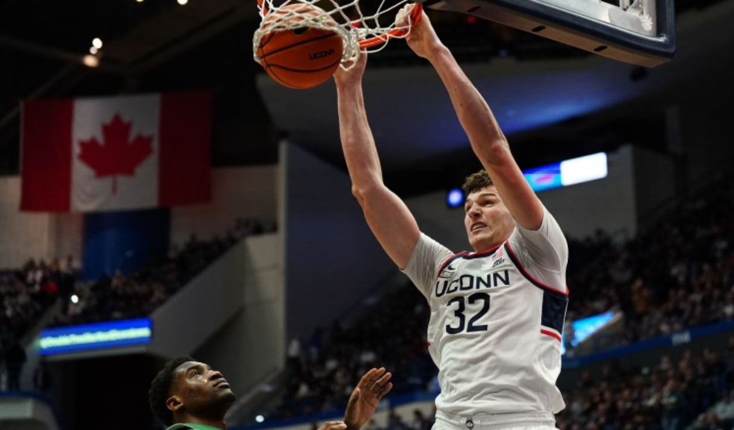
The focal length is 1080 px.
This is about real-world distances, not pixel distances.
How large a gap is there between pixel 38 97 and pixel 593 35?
2459 cm

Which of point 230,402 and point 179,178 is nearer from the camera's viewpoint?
point 230,402

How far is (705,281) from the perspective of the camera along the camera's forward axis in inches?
667

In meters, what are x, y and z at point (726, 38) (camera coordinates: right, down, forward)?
(6.78, -3.33, 20.38)

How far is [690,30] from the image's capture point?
1991cm

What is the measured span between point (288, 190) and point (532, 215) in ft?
69.0

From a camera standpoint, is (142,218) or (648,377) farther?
(142,218)

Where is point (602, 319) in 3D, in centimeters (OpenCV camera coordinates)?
(405, 180, 1859)

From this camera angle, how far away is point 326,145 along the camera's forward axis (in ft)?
83.4

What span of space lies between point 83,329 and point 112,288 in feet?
5.16

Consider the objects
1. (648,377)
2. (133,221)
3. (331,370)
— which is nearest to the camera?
(648,377)

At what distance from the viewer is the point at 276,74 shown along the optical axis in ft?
13.9

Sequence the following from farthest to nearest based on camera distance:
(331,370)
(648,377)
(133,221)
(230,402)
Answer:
(133,221) → (331,370) → (648,377) → (230,402)

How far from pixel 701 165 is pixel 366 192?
21.4 metres

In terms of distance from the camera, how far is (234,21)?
2555 cm

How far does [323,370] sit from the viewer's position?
2189cm

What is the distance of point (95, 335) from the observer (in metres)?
22.3

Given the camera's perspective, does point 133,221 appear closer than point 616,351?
No

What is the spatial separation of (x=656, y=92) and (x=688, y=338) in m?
8.63

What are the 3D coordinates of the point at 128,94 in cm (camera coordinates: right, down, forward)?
(-581, -295, 2631)

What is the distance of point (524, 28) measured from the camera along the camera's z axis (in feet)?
13.6

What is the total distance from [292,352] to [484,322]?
19868mm

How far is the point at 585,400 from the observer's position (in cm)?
1549
